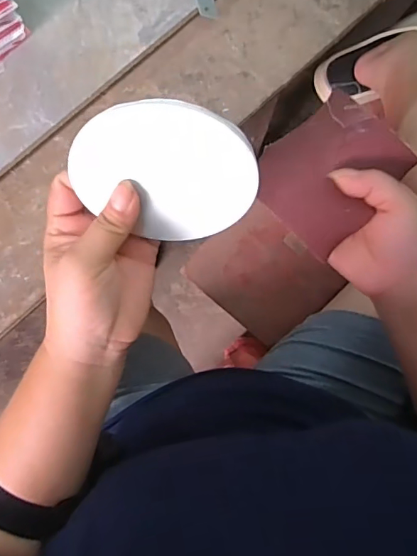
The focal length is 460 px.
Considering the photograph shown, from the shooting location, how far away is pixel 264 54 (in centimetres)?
46.8

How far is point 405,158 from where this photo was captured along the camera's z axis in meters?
0.311

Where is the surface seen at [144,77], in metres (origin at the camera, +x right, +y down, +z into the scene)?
(-0.065, -0.204, 0.463)

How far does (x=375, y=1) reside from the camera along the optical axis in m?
0.476

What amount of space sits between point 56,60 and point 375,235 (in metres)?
0.347

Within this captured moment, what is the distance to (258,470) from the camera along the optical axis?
26.3 cm

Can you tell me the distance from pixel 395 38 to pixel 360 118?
0.419 metres

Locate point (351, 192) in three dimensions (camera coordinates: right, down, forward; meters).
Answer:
(0.095, -0.057, 0.310)

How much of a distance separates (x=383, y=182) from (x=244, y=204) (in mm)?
105

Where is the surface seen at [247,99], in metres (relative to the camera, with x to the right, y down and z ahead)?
(0.039, -0.179, 0.459)

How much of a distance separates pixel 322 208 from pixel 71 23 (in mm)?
326

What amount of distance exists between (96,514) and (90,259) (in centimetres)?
13.5

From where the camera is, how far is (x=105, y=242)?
25.0 centimetres

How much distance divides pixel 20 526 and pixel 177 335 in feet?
2.635

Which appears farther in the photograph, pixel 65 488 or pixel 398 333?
pixel 398 333

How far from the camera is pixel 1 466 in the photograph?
11.03 inches

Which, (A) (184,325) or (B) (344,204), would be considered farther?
(A) (184,325)

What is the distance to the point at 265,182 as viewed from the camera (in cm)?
32.7

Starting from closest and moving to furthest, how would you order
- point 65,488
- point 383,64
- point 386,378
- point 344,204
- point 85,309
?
point 85,309 → point 65,488 → point 344,204 → point 386,378 → point 383,64

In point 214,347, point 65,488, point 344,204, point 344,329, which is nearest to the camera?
point 65,488

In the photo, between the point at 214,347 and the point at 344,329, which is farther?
the point at 214,347

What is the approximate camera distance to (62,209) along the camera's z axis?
0.269m

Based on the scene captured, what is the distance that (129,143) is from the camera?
230 millimetres
